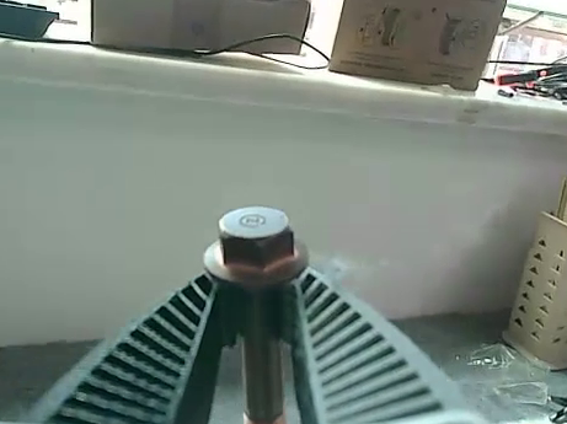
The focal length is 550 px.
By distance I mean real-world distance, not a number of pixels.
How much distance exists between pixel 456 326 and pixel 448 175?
0.610 ft

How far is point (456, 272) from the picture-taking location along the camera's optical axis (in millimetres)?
667

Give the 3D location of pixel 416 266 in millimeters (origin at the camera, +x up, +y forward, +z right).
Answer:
(-61, 640, 151)

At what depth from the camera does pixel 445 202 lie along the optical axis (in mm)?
620

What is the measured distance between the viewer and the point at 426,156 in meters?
0.587

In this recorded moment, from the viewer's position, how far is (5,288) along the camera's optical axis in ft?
1.543

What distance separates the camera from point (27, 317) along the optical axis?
48.7 centimetres

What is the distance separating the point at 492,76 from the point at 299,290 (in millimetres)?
707

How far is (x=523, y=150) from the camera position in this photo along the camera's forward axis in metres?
0.634

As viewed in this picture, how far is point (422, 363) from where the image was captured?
84mm

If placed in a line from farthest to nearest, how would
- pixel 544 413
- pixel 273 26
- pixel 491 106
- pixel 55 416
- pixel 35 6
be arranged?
pixel 491 106 → pixel 544 413 → pixel 273 26 → pixel 35 6 → pixel 55 416

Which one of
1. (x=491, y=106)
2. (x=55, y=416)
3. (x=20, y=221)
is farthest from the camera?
(x=491, y=106)

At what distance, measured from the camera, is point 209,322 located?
109mm

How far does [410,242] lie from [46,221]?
0.378m

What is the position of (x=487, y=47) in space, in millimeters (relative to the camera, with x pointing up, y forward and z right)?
(179, 606, 221)

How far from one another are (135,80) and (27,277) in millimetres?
197

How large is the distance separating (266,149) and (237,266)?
1.363ft

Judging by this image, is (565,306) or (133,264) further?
(565,306)

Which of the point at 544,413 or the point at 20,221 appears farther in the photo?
the point at 544,413

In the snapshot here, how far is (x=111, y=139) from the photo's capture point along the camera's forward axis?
457mm

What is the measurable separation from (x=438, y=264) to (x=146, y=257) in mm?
337

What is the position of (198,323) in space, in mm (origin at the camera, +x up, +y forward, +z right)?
(-22, 108, -17)

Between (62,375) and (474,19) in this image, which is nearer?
(62,375)
